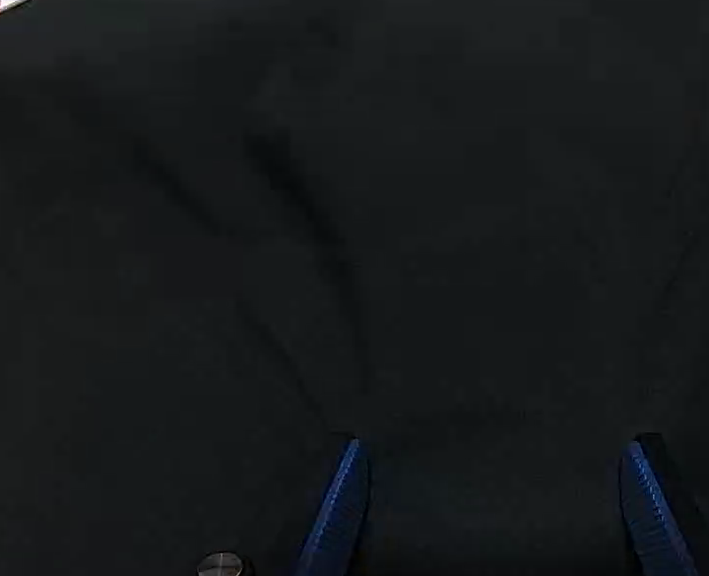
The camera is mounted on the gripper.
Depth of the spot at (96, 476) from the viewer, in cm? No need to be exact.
I'd say 17 centimeters.
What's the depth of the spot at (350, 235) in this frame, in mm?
That's 186 millimeters.
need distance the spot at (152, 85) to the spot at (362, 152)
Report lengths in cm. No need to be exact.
They're about 9 centimeters apart.
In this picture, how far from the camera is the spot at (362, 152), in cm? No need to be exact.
19 centimeters from the camera.
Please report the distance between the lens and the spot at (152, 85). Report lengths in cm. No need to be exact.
It's about 22 centimeters away.
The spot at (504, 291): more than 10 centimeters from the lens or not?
Yep.
